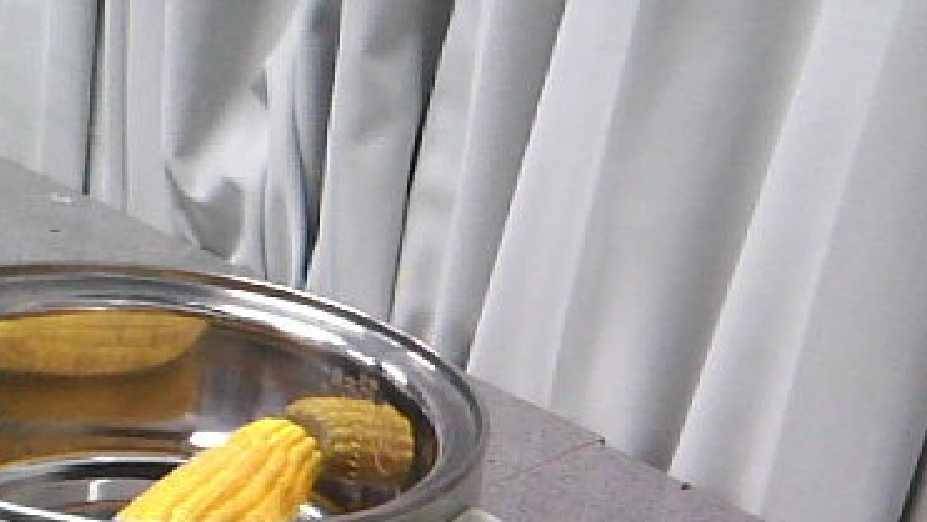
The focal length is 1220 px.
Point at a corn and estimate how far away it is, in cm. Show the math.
Position in the image: (63, 343)
Edge pixels: (79, 313), (79, 375)
Size in the image = 375 - 313 = 62 px
Physical size ~ 2.7 cm
Distance from the camera = focal length * physical size / size in the image = 1220 * 2.7 / 62 = 53.1 cm
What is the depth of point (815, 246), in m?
0.713
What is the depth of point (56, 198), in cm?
107.3
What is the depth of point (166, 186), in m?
1.036
